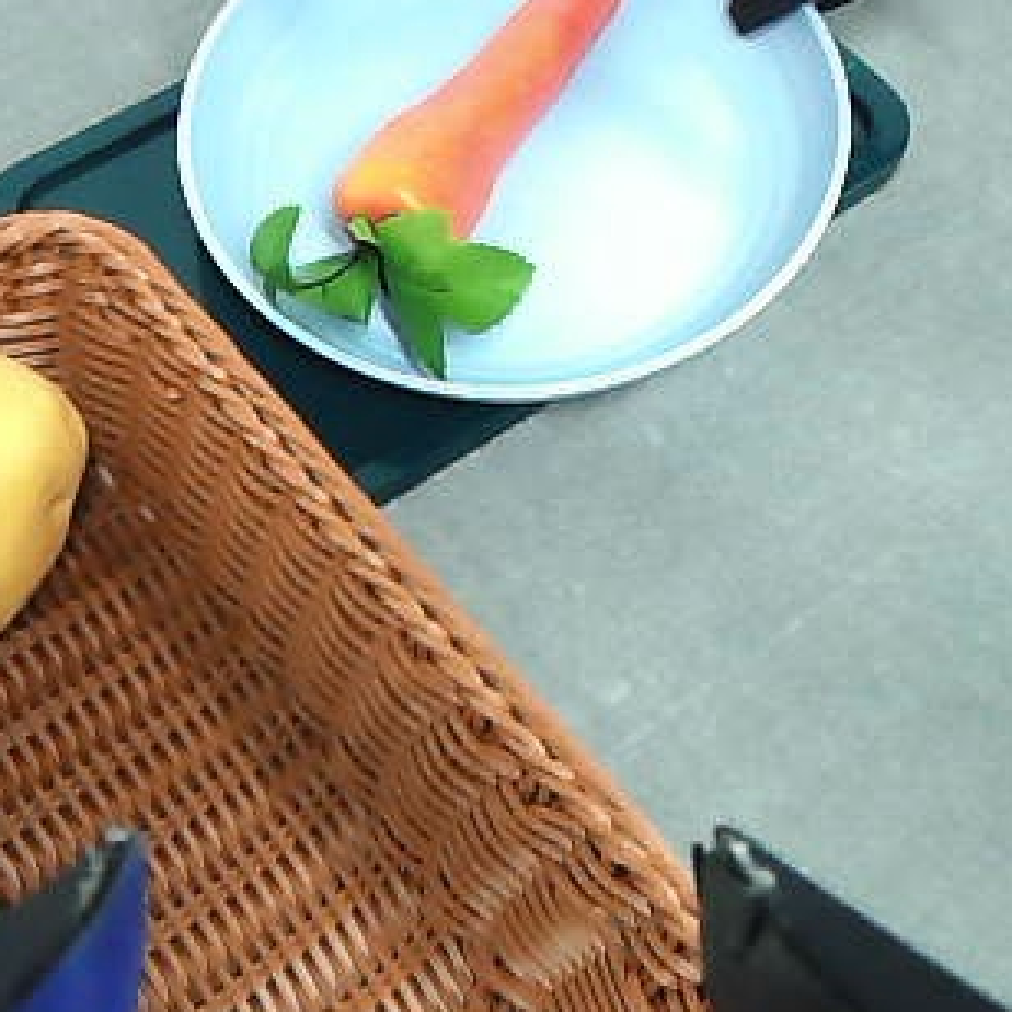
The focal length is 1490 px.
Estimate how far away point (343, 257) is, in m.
0.43
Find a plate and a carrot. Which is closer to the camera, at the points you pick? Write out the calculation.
Plate: pixel (675, 185), depth ≈ 47.9 cm
Carrot: pixel (435, 159), depth ≈ 43.1 cm
Depths: 43.1 < 47.9
Closer to the camera: carrot
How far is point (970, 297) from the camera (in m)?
0.46
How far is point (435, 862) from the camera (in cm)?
35.9
